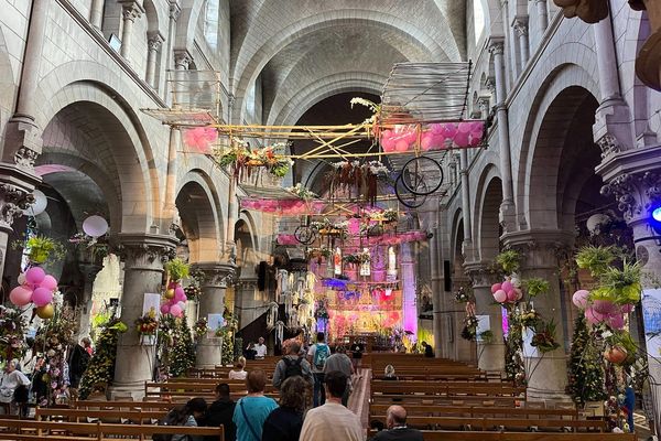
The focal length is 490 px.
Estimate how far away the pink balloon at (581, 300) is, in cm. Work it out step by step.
Edge pixels: (580, 289), (580, 309)
Real span ≈ 27.6 cm
Apparent span = 309 - 289 = 20 px
Distance from the camera = focal length · real span / apparent span = 490 · 27.6 / 20 = 676.2 cm
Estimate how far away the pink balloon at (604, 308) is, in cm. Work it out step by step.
Edge pixels: (592, 305), (614, 308)
Real span ≈ 26.2 cm
Apparent span = √((614 - 592)² + (308 - 305)²) = 22 px
Distance from the camera = focal length · real span / apparent span = 490 · 26.2 / 22 = 583.5 cm
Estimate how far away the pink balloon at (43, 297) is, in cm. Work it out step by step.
Edge pixels: (31, 297), (53, 297)
Real span ≈ 31.7 cm
Apparent span = 53 - 31 = 22 px
Distance from the camera = focal length · real span / apparent span = 490 · 31.7 / 22 = 706.0 cm
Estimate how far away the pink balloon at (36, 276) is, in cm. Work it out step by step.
Edge pixels: (25, 275), (45, 275)
Real span ≈ 30.6 cm
Apparent span = 45 - 25 = 20 px
Distance from the camera = focal length · real span / apparent span = 490 · 30.6 / 20 = 749.7 cm
